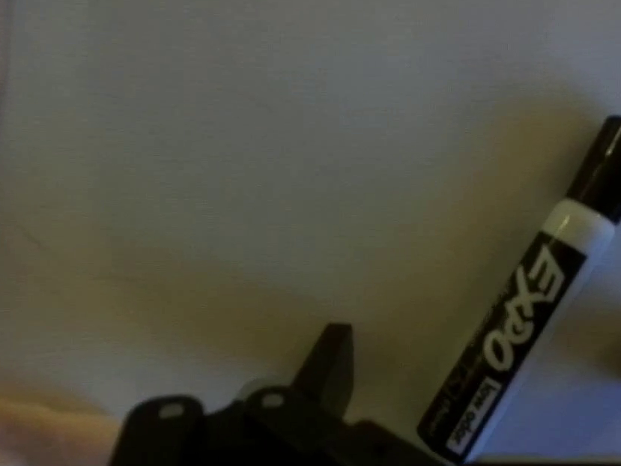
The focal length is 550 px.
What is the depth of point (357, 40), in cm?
14.1
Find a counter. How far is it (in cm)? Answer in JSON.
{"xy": [207, 171], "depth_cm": 14.6}
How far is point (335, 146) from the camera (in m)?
0.146
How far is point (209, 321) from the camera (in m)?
0.155
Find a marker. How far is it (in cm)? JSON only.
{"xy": [531, 302], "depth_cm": 14.0}
